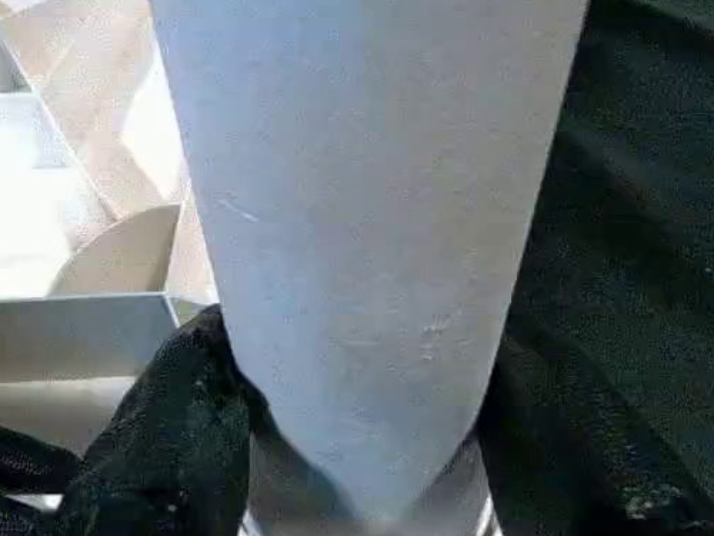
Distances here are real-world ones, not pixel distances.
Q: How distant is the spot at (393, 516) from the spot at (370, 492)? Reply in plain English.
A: ~0.9 centimeters
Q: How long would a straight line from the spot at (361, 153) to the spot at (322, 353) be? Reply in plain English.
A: Roughly 2.8 centimeters.
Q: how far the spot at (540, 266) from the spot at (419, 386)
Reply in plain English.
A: ~17.2 centimeters
